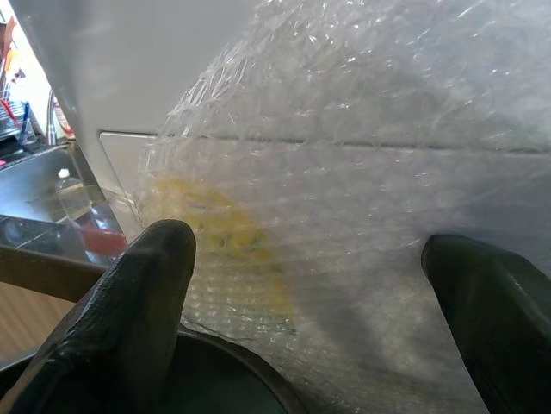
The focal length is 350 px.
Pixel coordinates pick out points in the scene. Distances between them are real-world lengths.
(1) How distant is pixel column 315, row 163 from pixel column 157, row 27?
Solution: 7 cm.
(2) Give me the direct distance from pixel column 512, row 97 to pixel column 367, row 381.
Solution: 14 cm.
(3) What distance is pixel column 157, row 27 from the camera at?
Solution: 11 cm.
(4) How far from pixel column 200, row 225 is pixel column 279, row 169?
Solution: 5 cm.
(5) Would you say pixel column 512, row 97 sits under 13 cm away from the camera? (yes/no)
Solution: Yes.
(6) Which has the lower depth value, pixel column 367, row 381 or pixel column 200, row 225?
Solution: Pixel column 200, row 225.
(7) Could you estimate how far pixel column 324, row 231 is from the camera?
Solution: 12 cm.
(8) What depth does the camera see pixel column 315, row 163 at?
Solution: 10 cm.
